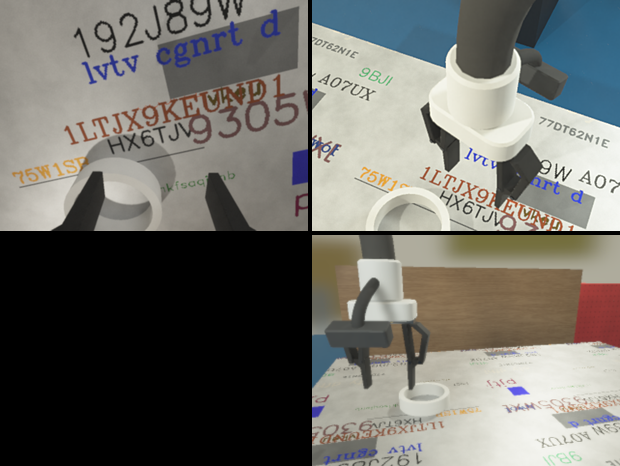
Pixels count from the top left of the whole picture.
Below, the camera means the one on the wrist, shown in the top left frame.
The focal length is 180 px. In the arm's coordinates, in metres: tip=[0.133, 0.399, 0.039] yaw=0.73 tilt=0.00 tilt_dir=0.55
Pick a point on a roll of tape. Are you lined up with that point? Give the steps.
Roll of tape: pixel (128, 176)
Spot straight below the gripper: (155, 135)
Gap right in the picture ≈ -0.023 m
Gap up in the picture ≈ -0.028 m
Picture right, in the arm's axes = (cos(yaw), sin(yaw)) = (cos(0.73), sin(0.73)) = (0.745, 0.667)
Picture up, in the arm's axes = (-sin(yaw), cos(yaw)) = (-0.667, 0.745)
Move = gap right * picture right + gap up * picture up = -0.023 * (0.745, 0.667) + (-0.028) * (-0.667, 0.745) = (0.002, -0.036) m
New position = tip + move = (0.133, 0.399) + (0.002, -0.036) = (0.135, 0.363) m
Distance to move = sqrt(0.002^2 + (-0.036)^2) = 0.036 m
Lined up (within 0.02 m)? 0.036 >= 0.02, so no
